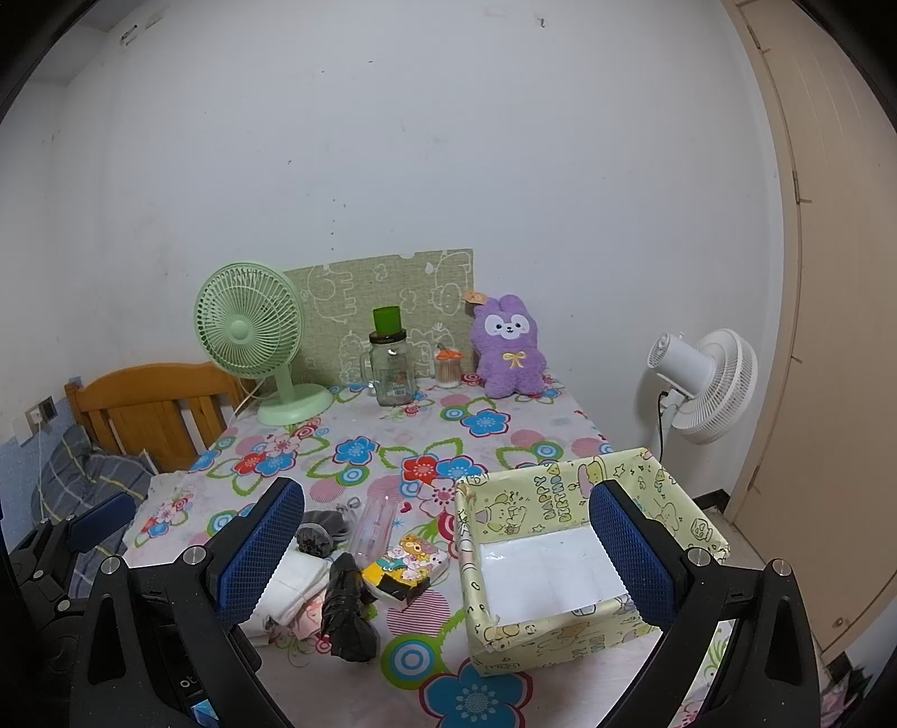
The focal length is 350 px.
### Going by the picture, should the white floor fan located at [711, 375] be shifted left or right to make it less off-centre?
left

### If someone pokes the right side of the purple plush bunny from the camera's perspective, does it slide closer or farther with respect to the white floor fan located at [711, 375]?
farther

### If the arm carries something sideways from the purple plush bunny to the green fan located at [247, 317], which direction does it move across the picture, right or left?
left

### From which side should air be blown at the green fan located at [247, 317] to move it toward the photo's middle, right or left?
left

